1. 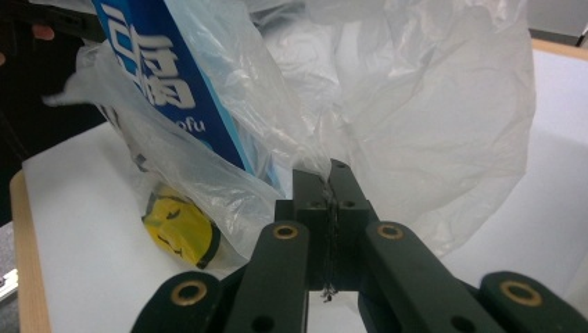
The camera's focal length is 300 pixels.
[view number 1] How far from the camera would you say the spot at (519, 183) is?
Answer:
From where the picture was taken, the spot at (519, 183) is about 222 millimeters away.
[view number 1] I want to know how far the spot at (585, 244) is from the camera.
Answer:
Measured from the camera, the spot at (585, 244) is 187 millimeters away.
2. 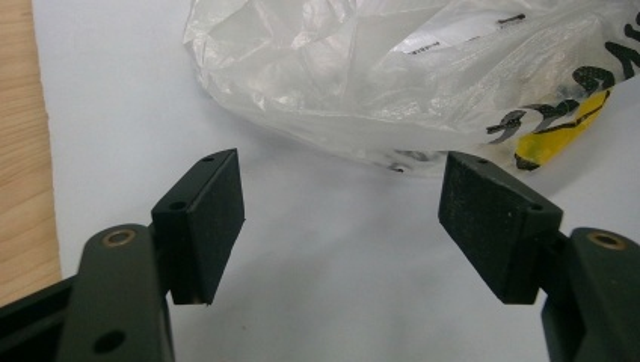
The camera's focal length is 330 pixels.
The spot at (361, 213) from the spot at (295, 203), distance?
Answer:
Taking depth into account, the spot at (361, 213) and the spot at (295, 203) are 31 millimeters apart.
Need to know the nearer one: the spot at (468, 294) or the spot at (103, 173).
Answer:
Weighing the spot at (468, 294) against the spot at (103, 173) for camera distance, the nearer is the spot at (468, 294).
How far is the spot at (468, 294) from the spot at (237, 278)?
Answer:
distance from the spot at (468, 294) to the spot at (237, 278) is roughly 94 millimeters
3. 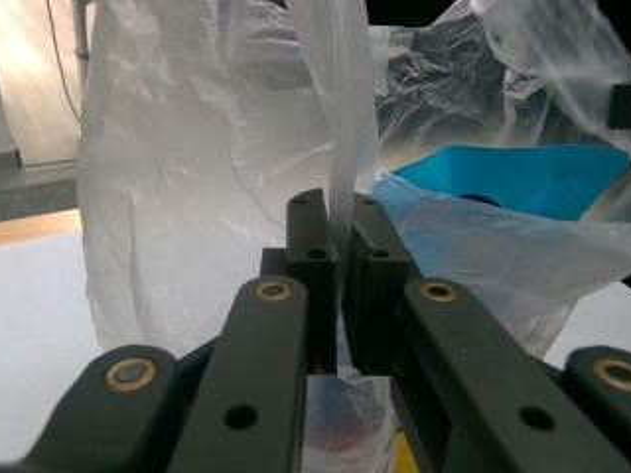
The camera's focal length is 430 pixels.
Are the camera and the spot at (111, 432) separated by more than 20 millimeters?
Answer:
Yes.
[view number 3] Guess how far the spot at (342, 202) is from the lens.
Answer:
As far as I can tell, the spot at (342, 202) is 99 millimeters from the camera.
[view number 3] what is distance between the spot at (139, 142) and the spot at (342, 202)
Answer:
A straight line from the spot at (139, 142) to the spot at (342, 202) would be 109 millimeters long.
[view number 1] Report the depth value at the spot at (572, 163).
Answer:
The spot at (572, 163) sits 227 millimeters from the camera.
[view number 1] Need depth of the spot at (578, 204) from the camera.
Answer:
The camera depth at the spot at (578, 204) is 205 millimeters.
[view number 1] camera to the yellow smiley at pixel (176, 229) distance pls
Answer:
As far as I can tell, the yellow smiley at pixel (176, 229) is 230 millimeters from the camera.
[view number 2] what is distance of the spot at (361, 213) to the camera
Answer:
From the lens, the spot at (361, 213) is about 151 millimeters away.
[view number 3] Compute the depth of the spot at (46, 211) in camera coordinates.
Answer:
The spot at (46, 211) sits 1394 millimeters from the camera.
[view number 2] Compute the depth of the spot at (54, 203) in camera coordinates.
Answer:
The distance between the lens and the spot at (54, 203) is 147 millimeters.
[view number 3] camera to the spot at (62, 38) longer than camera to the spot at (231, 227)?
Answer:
Yes.
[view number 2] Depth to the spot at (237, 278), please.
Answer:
The distance between the lens and the spot at (237, 278) is 130 millimeters.
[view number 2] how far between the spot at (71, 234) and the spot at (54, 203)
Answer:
Taking depth into account, the spot at (71, 234) and the spot at (54, 203) are 20 millimeters apart.
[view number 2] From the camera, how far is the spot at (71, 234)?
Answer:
Relative to the camera, the spot at (71, 234) sits at a depth of 140 millimeters.
